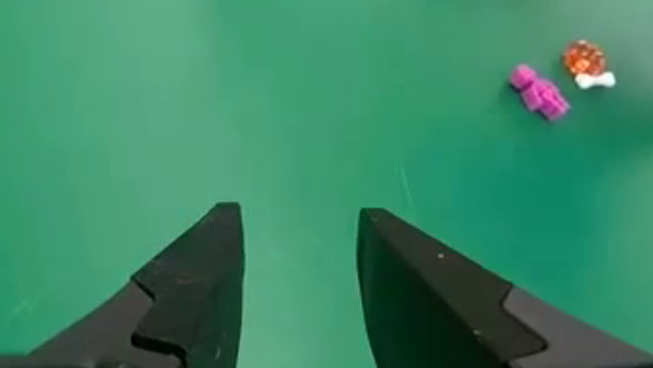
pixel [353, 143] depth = 29.9 centimeters
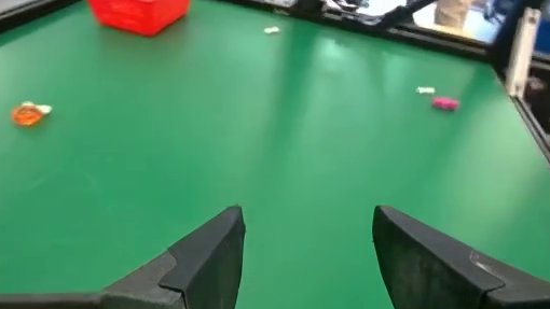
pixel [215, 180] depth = 29.9 centimeters
